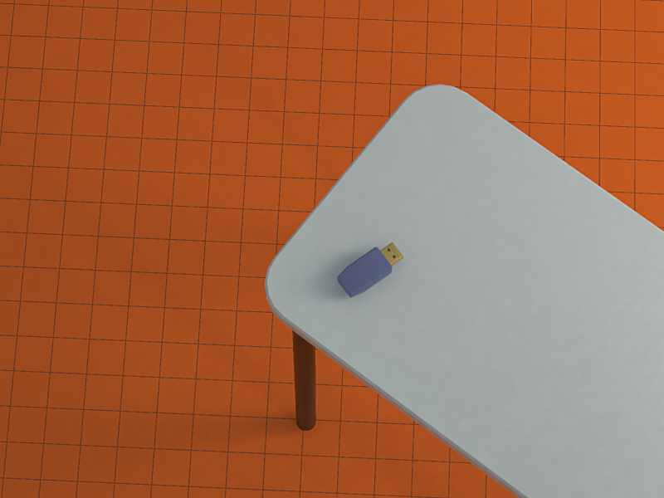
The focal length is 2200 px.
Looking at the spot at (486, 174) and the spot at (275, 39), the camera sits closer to the spot at (486, 174).
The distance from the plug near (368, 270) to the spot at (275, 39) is 12 in.
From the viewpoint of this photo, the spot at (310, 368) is 39 in away.
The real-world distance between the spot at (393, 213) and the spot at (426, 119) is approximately 2 in.
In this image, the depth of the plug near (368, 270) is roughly 36 in.
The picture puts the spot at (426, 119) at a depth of 37 in.
